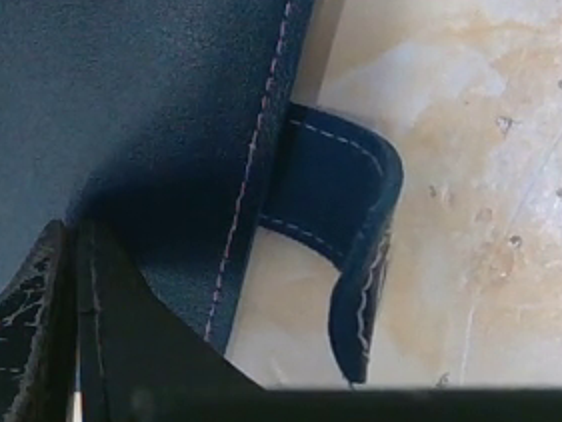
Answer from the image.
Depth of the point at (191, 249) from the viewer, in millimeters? 147 mm
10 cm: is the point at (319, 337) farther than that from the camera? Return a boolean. True
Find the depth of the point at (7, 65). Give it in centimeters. 14.3 cm
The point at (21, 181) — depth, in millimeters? 149 mm
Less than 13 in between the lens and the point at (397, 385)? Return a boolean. True
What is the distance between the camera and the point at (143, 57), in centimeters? 13.8 cm
